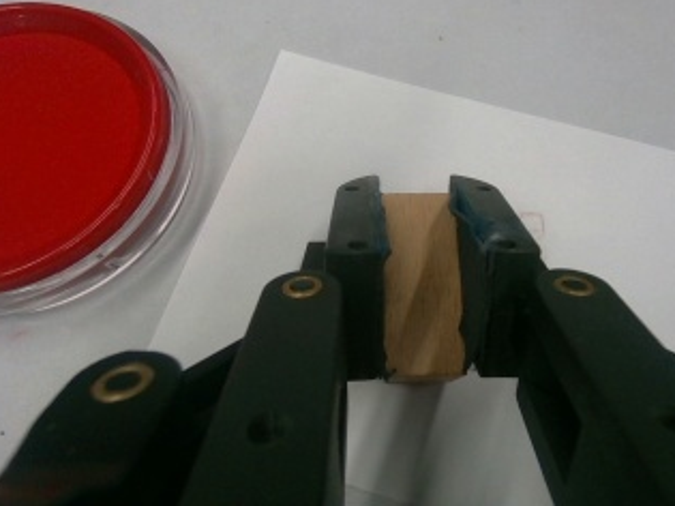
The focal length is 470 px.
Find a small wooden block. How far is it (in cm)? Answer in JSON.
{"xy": [423, 301], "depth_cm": 9.4}
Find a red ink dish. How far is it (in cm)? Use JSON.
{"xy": [63, 116], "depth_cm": 11.0}
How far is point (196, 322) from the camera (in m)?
0.107
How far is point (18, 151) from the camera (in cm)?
10.7
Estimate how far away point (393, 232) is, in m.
0.098
